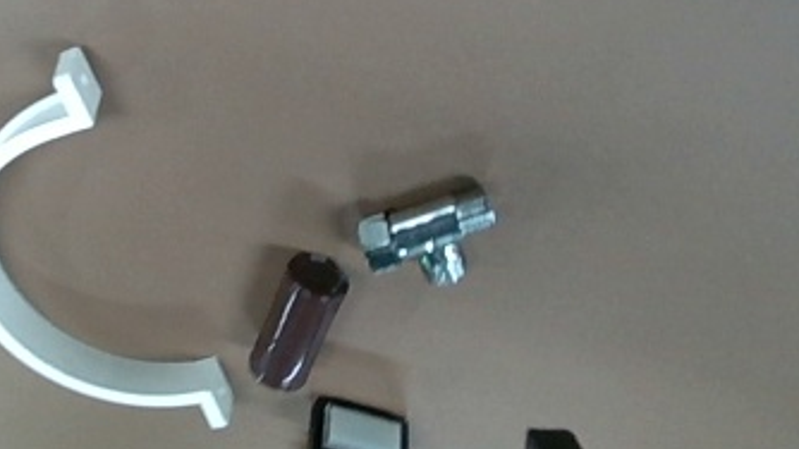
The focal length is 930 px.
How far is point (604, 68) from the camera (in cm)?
37.6
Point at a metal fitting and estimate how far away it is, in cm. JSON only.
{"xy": [427, 230], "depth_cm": 39.5}
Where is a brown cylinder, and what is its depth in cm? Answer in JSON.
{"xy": [297, 316], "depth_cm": 41.4}
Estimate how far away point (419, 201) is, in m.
0.409
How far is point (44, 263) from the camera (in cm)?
43.2
